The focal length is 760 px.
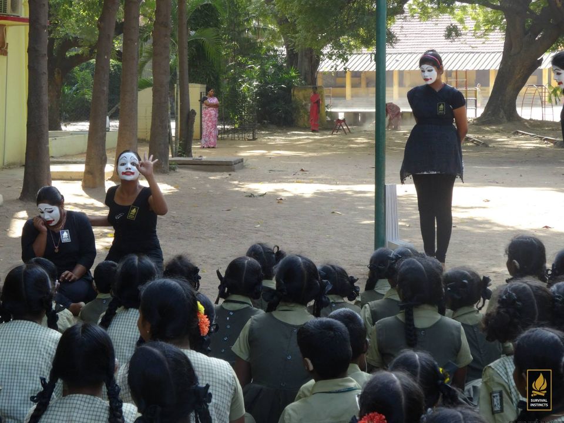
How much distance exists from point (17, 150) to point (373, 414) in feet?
50.5

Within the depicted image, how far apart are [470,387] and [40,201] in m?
3.31

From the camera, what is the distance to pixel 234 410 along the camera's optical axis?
9.66ft

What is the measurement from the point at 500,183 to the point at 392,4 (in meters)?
10.5

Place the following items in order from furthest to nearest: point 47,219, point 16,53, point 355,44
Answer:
point 355,44 > point 16,53 > point 47,219

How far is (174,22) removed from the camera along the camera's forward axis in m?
25.0

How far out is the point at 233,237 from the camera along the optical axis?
29.0ft

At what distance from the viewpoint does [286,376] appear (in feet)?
11.7

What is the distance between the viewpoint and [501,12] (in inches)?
1204

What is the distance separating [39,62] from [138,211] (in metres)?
6.11

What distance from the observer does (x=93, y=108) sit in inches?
495

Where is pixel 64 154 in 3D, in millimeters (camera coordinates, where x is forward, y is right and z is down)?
(20297, -5851, -1524)

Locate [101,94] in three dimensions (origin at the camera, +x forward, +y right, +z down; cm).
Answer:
(1256, -300, -195)

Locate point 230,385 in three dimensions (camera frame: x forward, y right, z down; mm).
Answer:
(2873, -198, 661)

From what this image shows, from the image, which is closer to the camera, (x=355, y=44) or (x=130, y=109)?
(x=130, y=109)

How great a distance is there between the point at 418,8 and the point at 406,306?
1105 inches

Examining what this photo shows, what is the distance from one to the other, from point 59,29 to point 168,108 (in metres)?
10.6

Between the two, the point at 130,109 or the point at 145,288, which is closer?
the point at 145,288

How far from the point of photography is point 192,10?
2559 cm

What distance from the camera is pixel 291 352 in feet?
11.8

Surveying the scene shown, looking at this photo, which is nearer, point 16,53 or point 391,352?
point 391,352

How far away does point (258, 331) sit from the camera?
143 inches

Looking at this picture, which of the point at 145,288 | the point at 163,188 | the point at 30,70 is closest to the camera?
the point at 145,288
